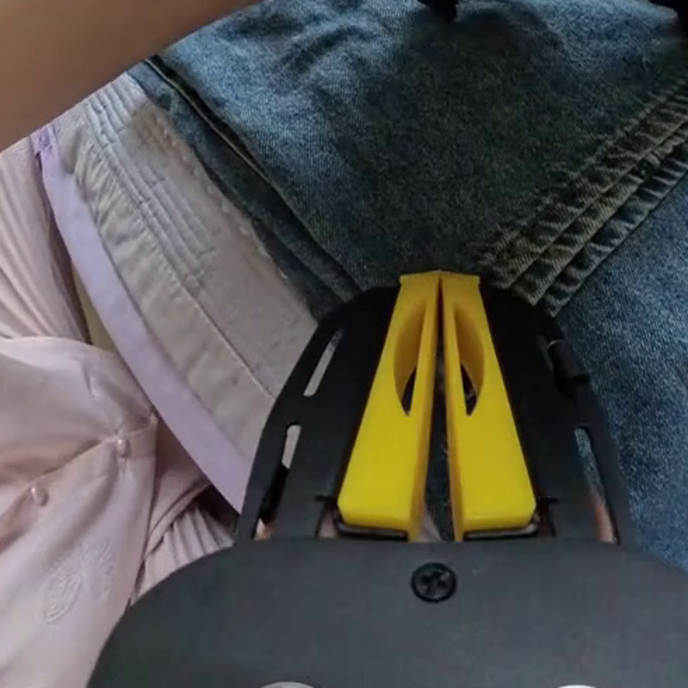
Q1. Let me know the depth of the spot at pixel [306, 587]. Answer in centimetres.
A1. 5.2

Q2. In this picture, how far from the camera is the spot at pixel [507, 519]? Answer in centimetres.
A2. 5.9

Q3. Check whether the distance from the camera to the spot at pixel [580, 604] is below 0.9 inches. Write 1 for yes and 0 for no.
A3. 0

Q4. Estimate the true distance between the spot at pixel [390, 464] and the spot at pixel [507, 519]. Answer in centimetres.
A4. 2.3

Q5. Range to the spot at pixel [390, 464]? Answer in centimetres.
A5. 7.1

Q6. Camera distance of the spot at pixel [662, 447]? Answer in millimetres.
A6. 128

